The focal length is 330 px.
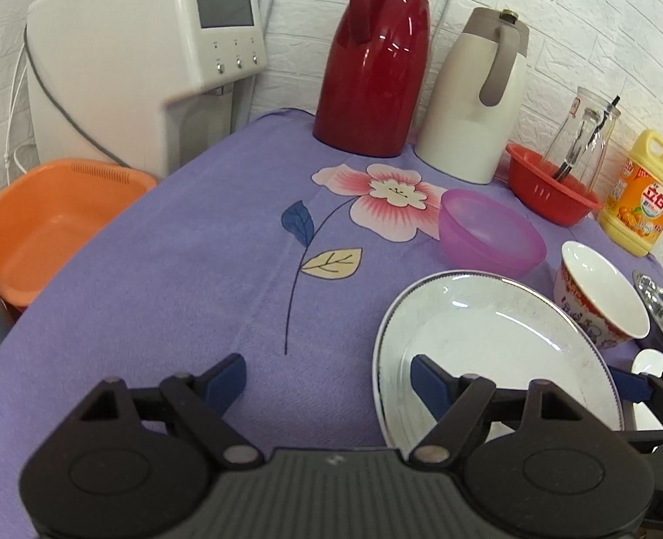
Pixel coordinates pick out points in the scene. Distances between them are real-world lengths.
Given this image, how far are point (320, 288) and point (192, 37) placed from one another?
354 mm

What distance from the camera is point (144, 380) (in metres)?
0.138

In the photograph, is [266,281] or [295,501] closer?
[295,501]

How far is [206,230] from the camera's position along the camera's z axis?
0.231m

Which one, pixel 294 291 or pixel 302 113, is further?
pixel 302 113

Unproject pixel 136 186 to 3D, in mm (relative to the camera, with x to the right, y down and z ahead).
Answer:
(-292, -126, 413)

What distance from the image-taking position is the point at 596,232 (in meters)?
0.435

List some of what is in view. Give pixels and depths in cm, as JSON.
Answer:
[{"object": "large white plate", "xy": [494, 339], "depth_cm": 18.2}]

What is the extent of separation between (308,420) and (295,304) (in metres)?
0.074

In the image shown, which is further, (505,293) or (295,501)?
(505,293)

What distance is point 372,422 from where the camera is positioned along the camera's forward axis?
14.8cm

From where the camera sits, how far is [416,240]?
0.273 metres

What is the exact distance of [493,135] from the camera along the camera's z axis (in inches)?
14.81

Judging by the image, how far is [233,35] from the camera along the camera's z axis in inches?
14.77

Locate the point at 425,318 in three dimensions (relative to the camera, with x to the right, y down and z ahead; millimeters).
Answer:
(55, 28, 184)

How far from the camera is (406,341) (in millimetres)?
170

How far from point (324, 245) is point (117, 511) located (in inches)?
8.62

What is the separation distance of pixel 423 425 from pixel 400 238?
168 mm
